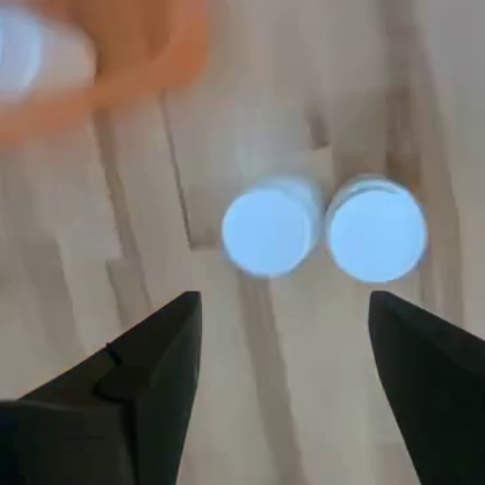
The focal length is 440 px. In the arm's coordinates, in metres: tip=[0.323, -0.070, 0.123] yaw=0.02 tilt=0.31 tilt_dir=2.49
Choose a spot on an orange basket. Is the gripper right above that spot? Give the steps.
Orange basket: pixel (146, 33)
Spot straight below the gripper: (324, 258)
Error right in the image: about -0.105 m
Error up in the image: about 0.110 m
Image right, in the arm's axes = (cos(yaw), sin(yaw)) = (cos(0.02), sin(0.02)) = (1.000, 0.020)
Image up, in the arm's axes = (-sin(yaw), cos(yaw)) = (-0.020, 1.000)
Move = error right * image right + error up * image up = -0.105 * (1.000, 0.020) + 0.110 * (-0.020, 1.000) = (-0.107, 0.108) m
New position = tip + move = (0.323, -0.070) + (-0.107, 0.108) = (0.216, 0.038) m
Length of the move = sqrt((-0.107)^2 + 0.108^2) = 0.152 m
Lined up (within 0.02 m)? 0.152 >= 0.02, so no
